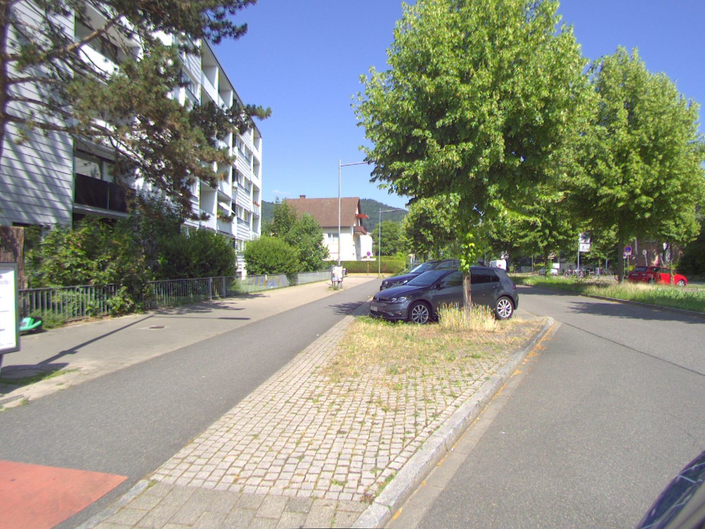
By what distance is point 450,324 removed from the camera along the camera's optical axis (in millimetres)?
9320

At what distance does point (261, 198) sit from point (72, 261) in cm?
3566

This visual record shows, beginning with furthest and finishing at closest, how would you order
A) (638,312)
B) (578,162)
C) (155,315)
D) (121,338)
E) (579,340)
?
(578,162) > (638,312) > (155,315) > (579,340) > (121,338)

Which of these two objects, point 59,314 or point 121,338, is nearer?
point 121,338

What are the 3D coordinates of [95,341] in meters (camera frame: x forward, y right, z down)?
(7.26, -4.33, 1.25)

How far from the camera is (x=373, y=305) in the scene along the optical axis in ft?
37.7

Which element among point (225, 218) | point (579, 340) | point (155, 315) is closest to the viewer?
point (579, 340)

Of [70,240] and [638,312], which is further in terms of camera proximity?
[638,312]

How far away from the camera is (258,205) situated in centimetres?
4309

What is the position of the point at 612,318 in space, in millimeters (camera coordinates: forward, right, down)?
(11885, 6919, 1367)

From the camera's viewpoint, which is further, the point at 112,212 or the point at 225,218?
the point at 225,218

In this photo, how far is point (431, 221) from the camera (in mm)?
19698

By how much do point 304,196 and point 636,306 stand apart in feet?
199

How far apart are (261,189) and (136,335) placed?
38.1m

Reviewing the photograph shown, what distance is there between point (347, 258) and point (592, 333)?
54.4m

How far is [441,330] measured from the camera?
8989 millimetres

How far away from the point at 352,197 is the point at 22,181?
56.8 metres

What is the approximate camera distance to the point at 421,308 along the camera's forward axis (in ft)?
36.4

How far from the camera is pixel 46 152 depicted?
598 inches

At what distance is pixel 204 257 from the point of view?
54.7 ft

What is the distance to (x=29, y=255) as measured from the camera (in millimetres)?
9805

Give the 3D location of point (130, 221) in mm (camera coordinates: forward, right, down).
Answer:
(20294, -10485, -1944)

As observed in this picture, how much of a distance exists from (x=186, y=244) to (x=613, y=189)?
54.4 feet
